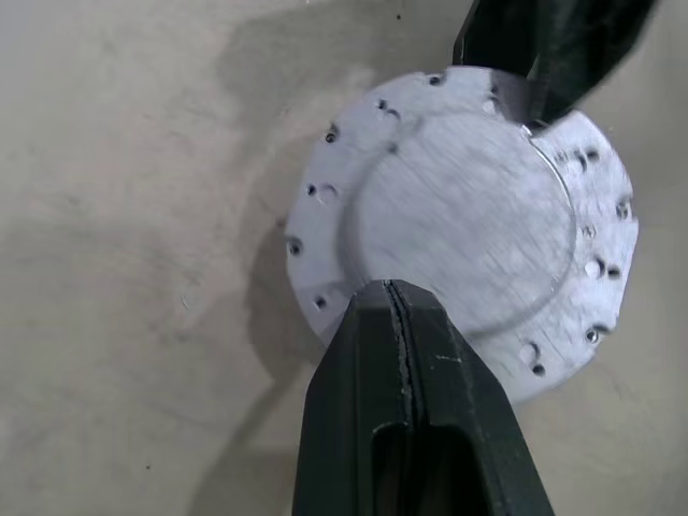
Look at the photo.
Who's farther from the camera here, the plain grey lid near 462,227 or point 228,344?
Point 228,344 is the more distant one.
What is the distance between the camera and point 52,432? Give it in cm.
I'd estimate 14 centimetres.
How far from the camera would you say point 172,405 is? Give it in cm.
14 centimetres.
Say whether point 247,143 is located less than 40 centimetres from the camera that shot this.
yes
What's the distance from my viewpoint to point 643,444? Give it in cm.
The depth is 13 centimetres.
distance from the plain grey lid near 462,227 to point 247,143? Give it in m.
Around 0.09 metres, point to point.
